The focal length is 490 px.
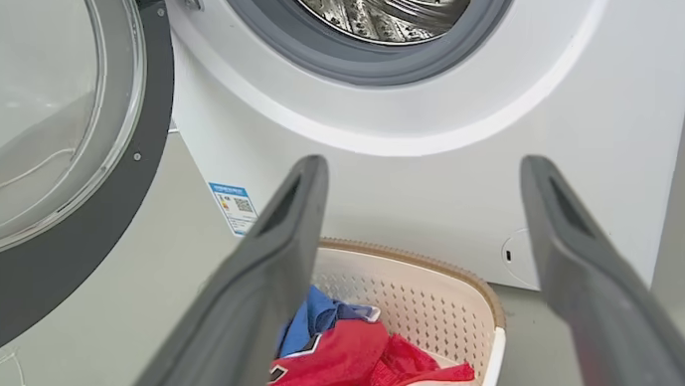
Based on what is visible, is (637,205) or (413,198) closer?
(637,205)

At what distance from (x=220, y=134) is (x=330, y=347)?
1.054ft

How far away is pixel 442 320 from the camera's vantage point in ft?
1.88

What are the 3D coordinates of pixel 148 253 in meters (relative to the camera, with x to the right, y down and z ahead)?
(-0.338, 0.102, 0.938)

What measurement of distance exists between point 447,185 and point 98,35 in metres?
0.39

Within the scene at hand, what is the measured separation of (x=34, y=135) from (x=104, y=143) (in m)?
0.06

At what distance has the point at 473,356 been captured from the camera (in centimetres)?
56.6

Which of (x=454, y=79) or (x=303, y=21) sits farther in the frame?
(x=303, y=21)

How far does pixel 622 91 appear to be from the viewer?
39.0 centimetres

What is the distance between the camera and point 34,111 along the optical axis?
0.49 m

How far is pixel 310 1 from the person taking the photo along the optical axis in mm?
596

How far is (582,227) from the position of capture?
0.280ft

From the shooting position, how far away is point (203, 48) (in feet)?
1.98

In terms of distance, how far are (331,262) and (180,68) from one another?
304 millimetres

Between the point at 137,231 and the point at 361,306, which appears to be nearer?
the point at 361,306

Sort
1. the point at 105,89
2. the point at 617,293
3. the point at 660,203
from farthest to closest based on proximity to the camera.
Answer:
the point at 105,89, the point at 660,203, the point at 617,293

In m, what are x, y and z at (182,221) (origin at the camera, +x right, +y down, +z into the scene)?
(-0.298, 0.050, 0.989)

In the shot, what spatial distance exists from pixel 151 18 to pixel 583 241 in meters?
0.56

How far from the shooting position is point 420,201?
23.45 inches

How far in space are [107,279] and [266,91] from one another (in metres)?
0.50

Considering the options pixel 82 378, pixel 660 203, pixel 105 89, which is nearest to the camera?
pixel 660 203

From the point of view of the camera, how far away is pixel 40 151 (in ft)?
1.66

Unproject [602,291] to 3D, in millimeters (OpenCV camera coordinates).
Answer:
(41, 16, 74)
